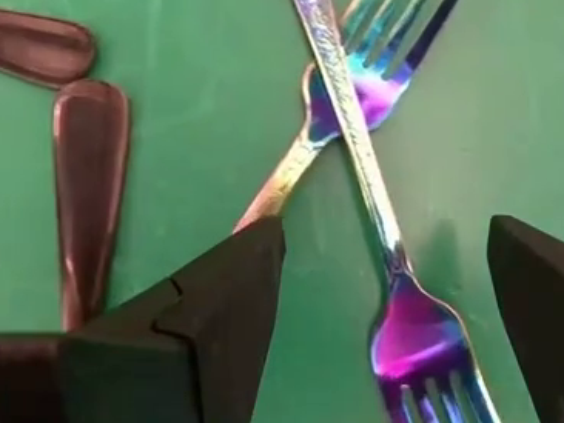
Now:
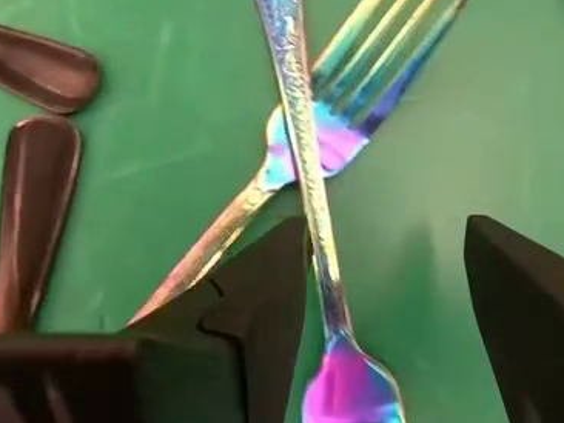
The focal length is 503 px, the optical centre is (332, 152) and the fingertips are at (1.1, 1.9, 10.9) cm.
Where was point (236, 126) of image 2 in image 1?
[254, 88]
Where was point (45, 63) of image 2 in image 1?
[38, 41]
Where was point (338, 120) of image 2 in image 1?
[372, 71]
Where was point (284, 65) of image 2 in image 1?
[311, 18]
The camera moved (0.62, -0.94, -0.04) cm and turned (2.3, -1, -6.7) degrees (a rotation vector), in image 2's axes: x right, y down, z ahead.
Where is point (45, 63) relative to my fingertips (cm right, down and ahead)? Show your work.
Same point in image 1: (38, 41)
Lens distortion: small
With the camera's turn undone = (38, 41) rotated by (-2.3, 1, 6.7) degrees = (66, 31)
Disparity in y = 31 - 63 = -32 px
Pixels from centre = 31 - 152 = -121 px
Depth = (focal length · move down - pixels from centre · move ahead) / disparity = (503 · (-0.94) - (-121) · (-0.04)) / (-32) = (-472.82 - 4.84) / (-32) = -477.66 / (-32) = 14.9 cm
Right of the camera = (x - centre x) · depth / focal length = (45 - 332) · 14.9 / 503 = -8.5 cm
Down from the camera = (y - centre y) · depth / focal length = (63 - 152) · 14.9 / 503 = -2.6 cm
Offset = (right, down, depth) - fingertips = (-8.5, -2.6, 14.9) - (1.1, 1.9, 10.9) = (-9.6, -4.5, 4.0) cm
Between the fingers? no
